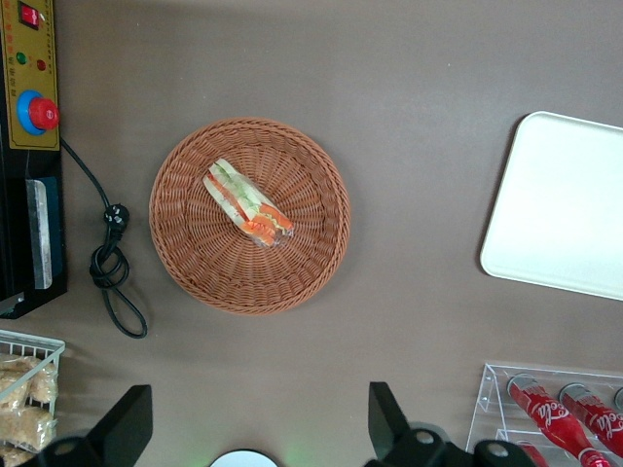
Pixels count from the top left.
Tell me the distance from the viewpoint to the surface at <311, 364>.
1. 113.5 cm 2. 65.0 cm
2. 65.0 cm
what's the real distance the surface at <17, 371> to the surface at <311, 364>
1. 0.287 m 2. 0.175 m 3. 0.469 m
3. 0.469 m
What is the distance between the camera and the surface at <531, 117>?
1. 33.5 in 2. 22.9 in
2. 22.9 in
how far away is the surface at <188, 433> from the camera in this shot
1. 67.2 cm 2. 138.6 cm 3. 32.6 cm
1. 67.2 cm
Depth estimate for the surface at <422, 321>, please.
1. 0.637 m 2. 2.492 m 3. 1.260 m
1. 0.637 m
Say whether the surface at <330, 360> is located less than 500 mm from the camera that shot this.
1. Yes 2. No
2. No
